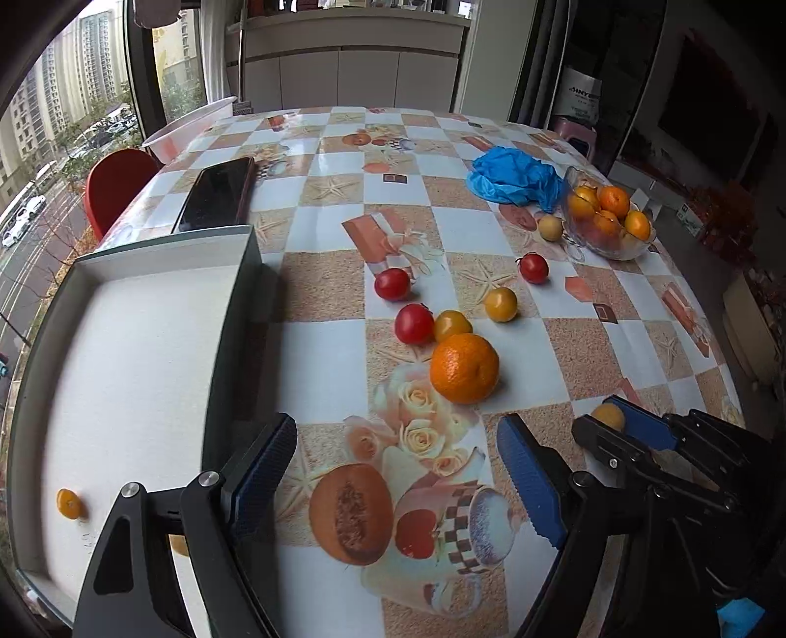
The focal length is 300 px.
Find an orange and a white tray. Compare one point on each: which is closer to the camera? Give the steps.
Orange: pixel (465, 364), depth ≈ 14.6 cm
White tray: pixel (137, 311), depth ≈ 17.3 cm
Depths: 14.6 < 17.3
Answer: orange
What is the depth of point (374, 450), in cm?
14.9
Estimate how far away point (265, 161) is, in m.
0.313
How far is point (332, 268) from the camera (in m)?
0.214
